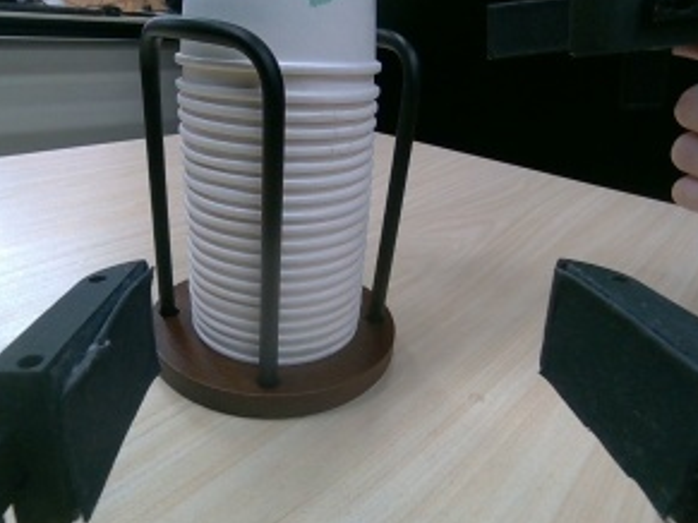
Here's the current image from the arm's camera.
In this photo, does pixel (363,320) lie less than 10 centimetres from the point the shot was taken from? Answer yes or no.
no

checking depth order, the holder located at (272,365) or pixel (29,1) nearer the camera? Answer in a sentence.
Depth-wise, of the holder located at (272,365) and pixel (29,1), the nearer is the holder located at (272,365).

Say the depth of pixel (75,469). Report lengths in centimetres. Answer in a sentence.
Measured from the camera, pixel (75,469) is 6.0 centimetres away.

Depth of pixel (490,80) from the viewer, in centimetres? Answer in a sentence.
Looking through the camera, pixel (490,80) is about 67.9 centimetres away.

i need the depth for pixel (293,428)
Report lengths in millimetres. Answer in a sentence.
Looking through the camera, pixel (293,428) is about 186 millimetres away.

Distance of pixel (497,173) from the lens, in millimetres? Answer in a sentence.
Pixel (497,173) lies at roughly 553 millimetres from the camera.

